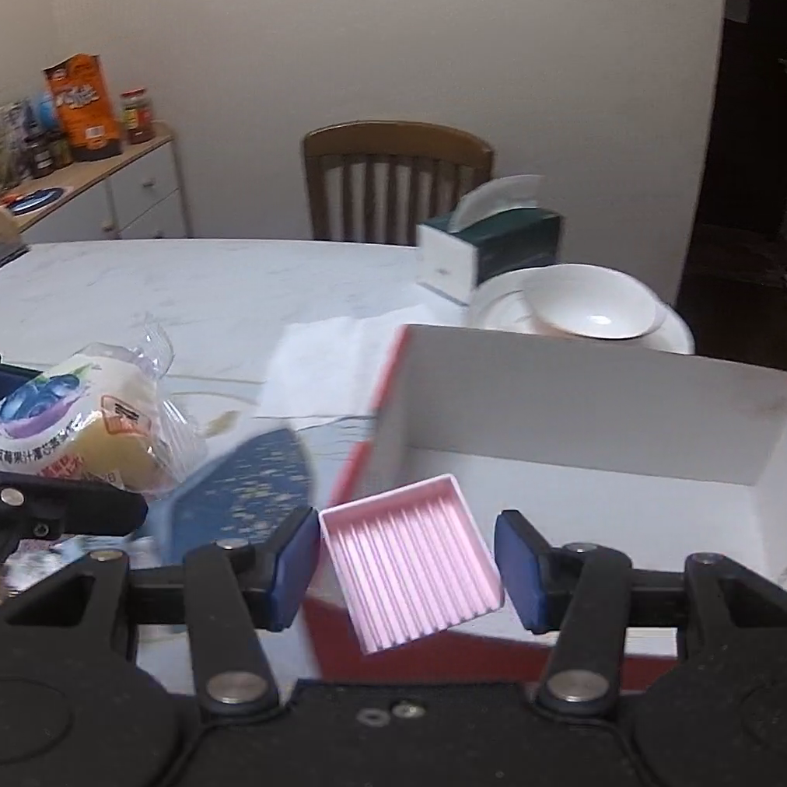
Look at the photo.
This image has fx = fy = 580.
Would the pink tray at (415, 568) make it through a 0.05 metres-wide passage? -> Yes
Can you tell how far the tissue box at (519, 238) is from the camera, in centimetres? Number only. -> 59.4
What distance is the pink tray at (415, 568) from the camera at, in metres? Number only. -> 0.146
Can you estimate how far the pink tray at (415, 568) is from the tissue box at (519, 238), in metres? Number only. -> 0.505
